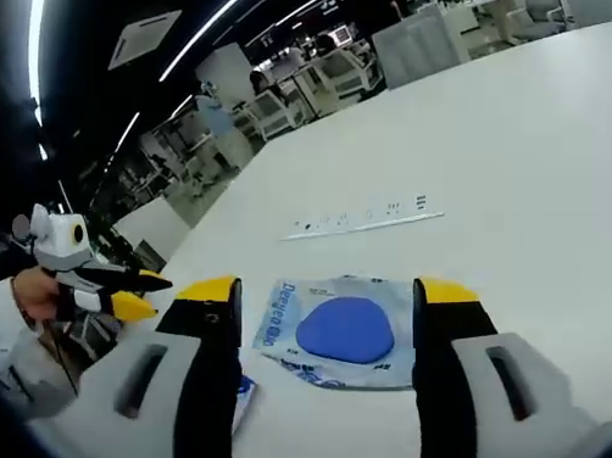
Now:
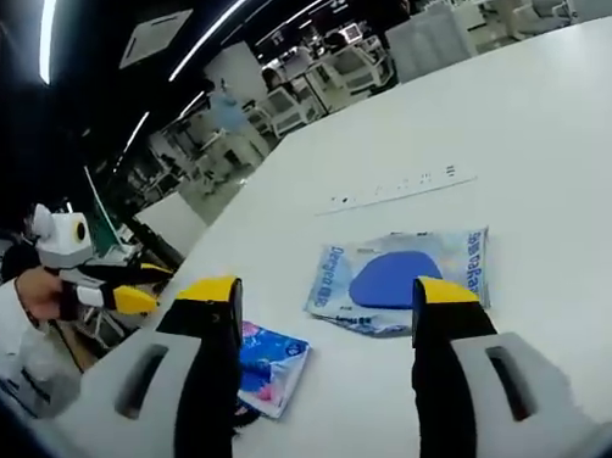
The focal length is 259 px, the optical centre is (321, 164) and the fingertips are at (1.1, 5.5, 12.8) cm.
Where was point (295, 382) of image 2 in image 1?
[240, 419]
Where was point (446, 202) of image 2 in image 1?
[411, 238]
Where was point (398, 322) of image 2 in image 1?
[337, 376]
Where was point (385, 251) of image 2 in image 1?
[338, 294]
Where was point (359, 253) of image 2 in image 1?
[310, 294]
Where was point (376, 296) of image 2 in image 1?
[321, 344]
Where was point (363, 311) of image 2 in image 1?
[308, 358]
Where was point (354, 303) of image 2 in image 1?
[300, 348]
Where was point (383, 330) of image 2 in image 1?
[324, 382]
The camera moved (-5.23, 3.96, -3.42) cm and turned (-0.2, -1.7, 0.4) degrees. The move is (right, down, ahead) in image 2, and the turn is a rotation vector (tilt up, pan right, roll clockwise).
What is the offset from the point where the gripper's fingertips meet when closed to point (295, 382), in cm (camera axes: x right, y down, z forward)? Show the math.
Same point in image 1: (240, 419)
Lens distortion: too large to triangulate
Depth ~ 19.9 cm
Right of the camera ~ -2.8 cm
Down from the camera ~ 23.1 cm
From the fingertips = (right, down, depth) - fingertips = (-2.8, 23.1, 19.9) - (1.1, 5.5, 12.8) = (-3.9, 17.6, 7.1) cm
Between the fingers? no
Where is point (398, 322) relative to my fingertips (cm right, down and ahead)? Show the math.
Same point in image 1: (337, 376)
Lens distortion: too large to triangulate
Depth ~ 21.5 cm
Right of the camera ~ 7.6 cm
Down from the camera ~ 15.8 cm
From the fingertips = (right, down, depth) - fingertips = (7.6, 15.8, 21.5) - (1.1, 5.5, 12.8) = (6.5, 10.3, 8.7) cm
Between the fingers? no
